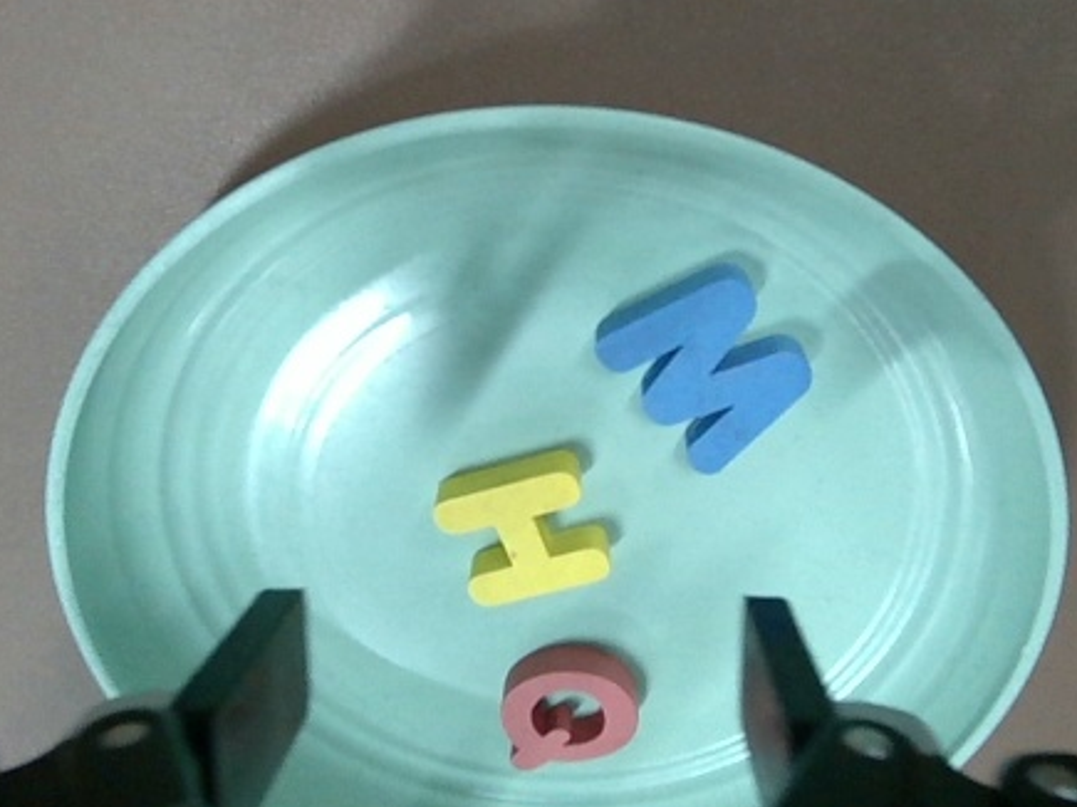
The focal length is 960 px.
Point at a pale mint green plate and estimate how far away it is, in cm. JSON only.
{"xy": [184, 439], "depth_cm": 19.7}
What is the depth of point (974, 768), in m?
0.24
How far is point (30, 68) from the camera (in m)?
0.17
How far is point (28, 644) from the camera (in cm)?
23.4
